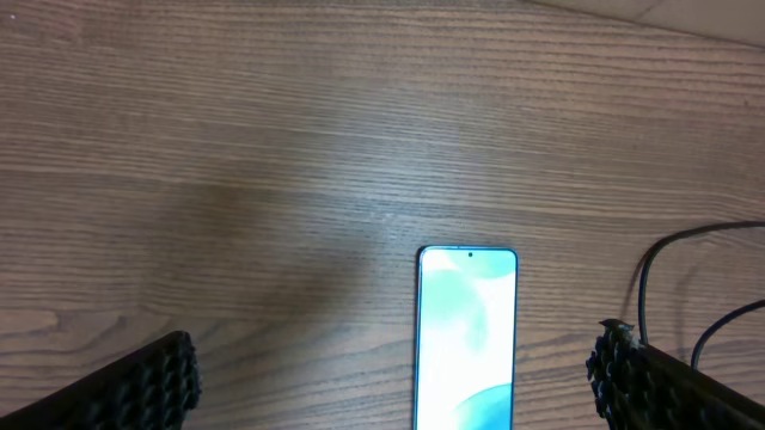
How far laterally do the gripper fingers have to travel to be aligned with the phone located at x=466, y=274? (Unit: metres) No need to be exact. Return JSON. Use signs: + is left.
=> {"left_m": -0.06}
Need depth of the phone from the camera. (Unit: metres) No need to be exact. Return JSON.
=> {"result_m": 0.28}
